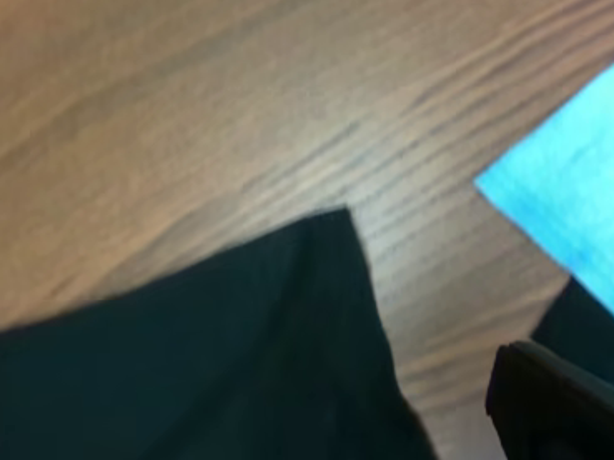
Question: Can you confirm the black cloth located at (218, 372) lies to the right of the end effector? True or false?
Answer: False

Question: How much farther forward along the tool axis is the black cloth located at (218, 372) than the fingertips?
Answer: ~152 mm

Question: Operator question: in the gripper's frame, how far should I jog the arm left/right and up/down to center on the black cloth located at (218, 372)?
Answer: Left 12 mm, down 153 mm

